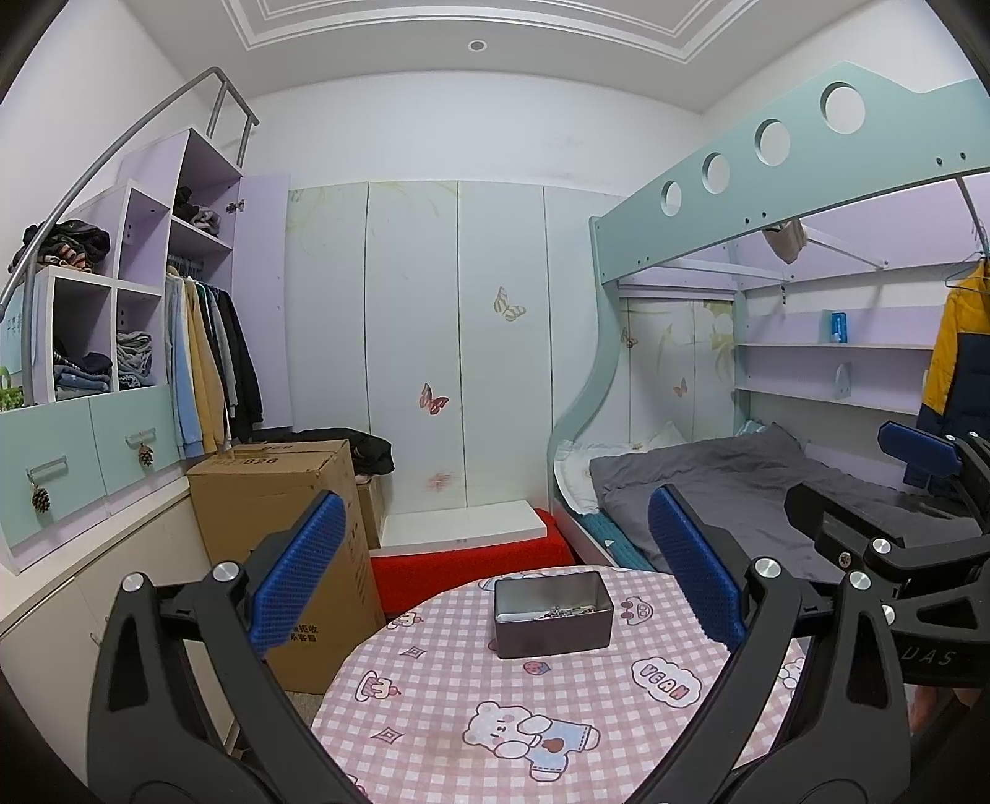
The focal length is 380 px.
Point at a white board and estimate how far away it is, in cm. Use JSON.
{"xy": [500, 219], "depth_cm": 156.8}
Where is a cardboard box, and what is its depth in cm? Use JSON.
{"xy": [369, 492], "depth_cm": 123.3}
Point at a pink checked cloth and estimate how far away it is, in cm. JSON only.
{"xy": [572, 704], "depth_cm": 29.1}
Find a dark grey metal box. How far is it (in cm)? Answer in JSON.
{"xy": [524, 601], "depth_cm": 46.7}
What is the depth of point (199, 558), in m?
0.74
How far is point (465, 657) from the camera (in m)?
0.38
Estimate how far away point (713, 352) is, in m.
1.80
